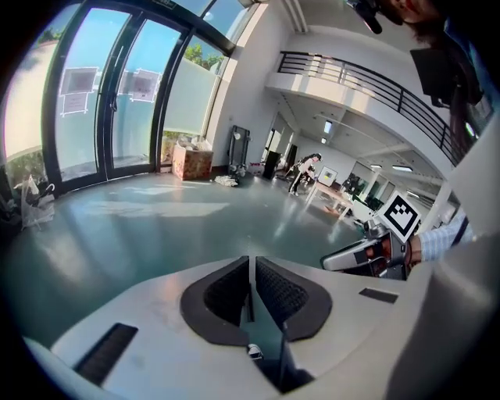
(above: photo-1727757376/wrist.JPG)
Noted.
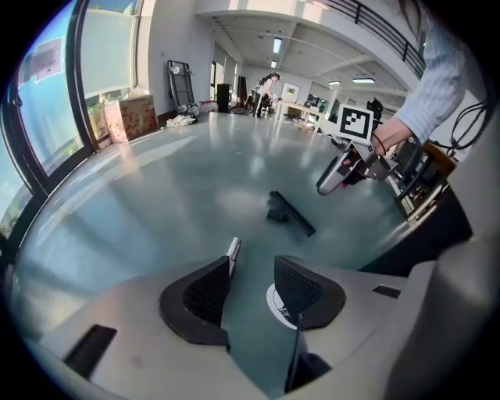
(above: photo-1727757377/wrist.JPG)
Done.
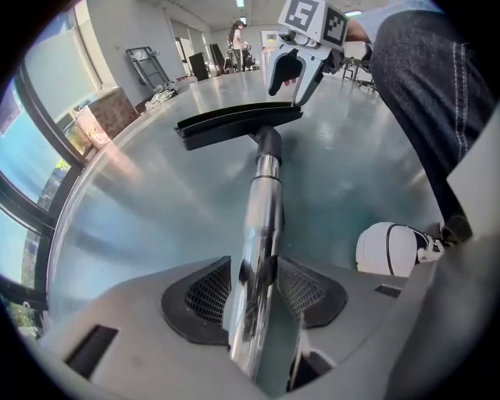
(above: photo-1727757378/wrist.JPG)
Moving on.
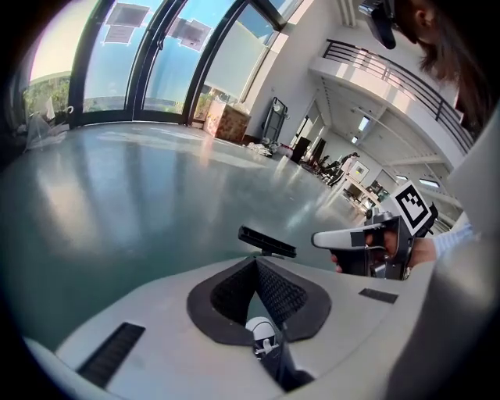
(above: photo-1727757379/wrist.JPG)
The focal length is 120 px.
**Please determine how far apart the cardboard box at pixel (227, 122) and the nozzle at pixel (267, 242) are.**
1.76 m.

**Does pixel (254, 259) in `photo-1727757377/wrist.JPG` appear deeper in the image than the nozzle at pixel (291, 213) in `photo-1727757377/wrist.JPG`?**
No.

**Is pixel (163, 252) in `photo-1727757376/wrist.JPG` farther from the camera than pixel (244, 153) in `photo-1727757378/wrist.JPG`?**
Yes.

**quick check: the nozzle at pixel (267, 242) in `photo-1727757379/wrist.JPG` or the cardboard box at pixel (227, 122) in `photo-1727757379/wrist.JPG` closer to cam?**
The nozzle.

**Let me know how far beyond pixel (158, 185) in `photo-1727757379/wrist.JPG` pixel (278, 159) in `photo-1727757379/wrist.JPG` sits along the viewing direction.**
1.65 m.

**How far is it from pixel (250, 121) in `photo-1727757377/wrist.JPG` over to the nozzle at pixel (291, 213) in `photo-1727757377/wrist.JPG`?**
2.03 m.

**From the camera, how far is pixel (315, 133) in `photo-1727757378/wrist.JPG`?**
0.25 m.

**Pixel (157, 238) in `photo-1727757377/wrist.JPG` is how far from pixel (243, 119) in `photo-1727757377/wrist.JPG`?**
2.21 m.

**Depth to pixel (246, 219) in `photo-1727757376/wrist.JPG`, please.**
1.37 m.

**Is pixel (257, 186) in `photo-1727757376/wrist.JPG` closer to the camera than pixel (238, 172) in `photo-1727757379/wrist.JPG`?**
No.

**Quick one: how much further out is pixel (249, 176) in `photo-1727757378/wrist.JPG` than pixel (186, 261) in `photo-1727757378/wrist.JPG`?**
0.06 m.

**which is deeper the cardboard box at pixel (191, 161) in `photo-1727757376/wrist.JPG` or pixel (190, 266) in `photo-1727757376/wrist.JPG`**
The cardboard box at pixel (191, 161) in `photo-1727757376/wrist.JPG`.

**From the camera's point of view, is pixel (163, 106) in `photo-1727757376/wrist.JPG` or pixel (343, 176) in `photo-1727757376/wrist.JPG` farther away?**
Pixel (343, 176) in `photo-1727757376/wrist.JPG`.

